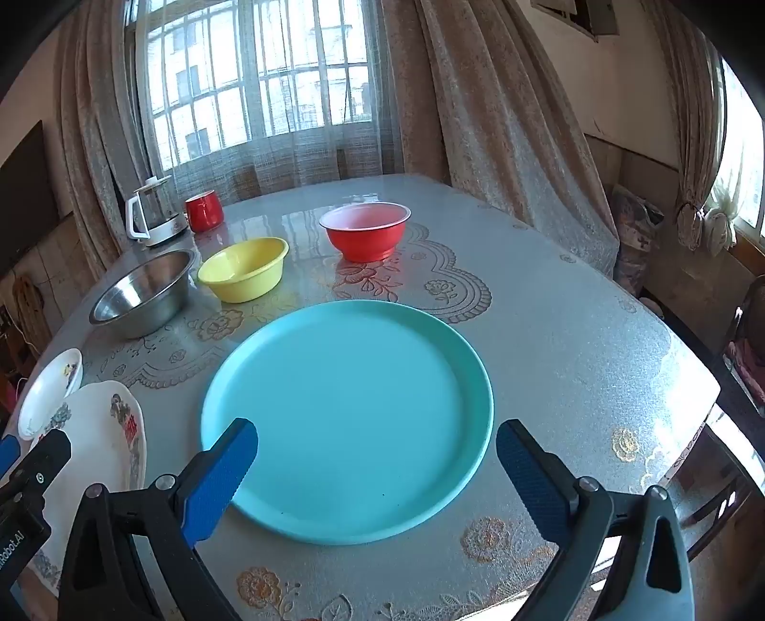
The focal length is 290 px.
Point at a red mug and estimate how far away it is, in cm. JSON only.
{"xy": [203, 208], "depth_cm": 54.7}
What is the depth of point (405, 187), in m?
0.680
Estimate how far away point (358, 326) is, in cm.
26.1
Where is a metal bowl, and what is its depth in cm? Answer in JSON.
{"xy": [142, 307], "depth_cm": 24.5}
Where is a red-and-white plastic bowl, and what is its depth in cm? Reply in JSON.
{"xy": [365, 231], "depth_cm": 31.2}
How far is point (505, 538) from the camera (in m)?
0.120
